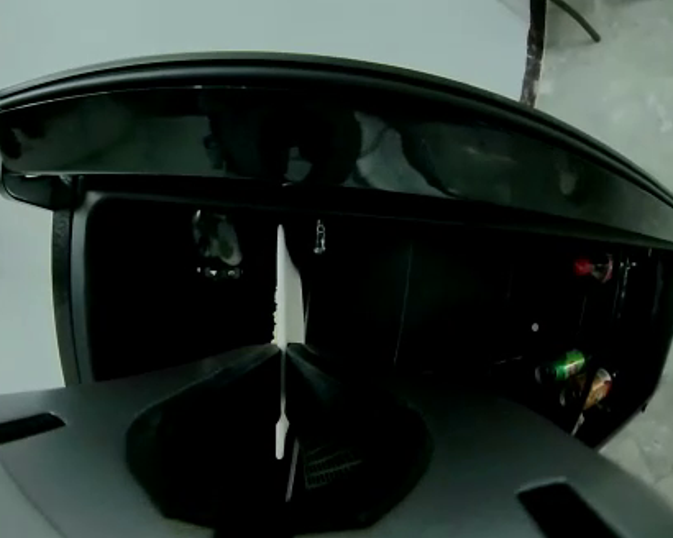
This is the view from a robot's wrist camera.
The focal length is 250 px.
1. Quick one: depth of the surface at (x=209, y=248)? A rough figure will do.
14 cm
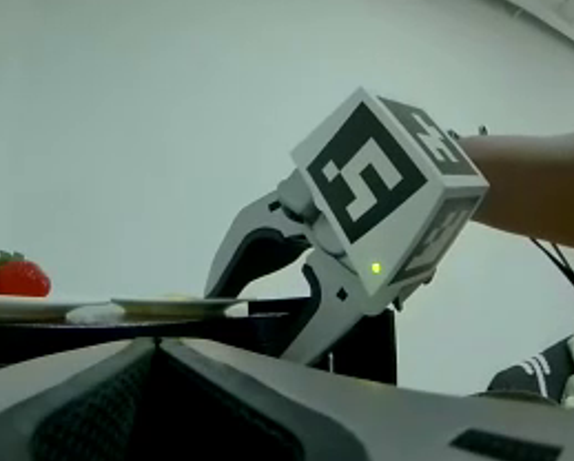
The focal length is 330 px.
2. Quick one: depth of the surface at (x=244, y=87)? A rough figure will do.
107 cm
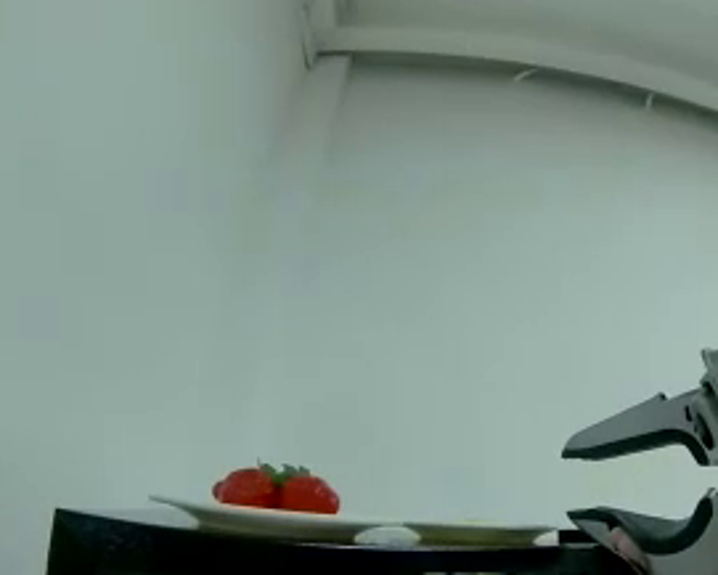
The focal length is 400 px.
3. Quick one: depth of the surface at (x=475, y=14)? A rough figure will do.
151 cm
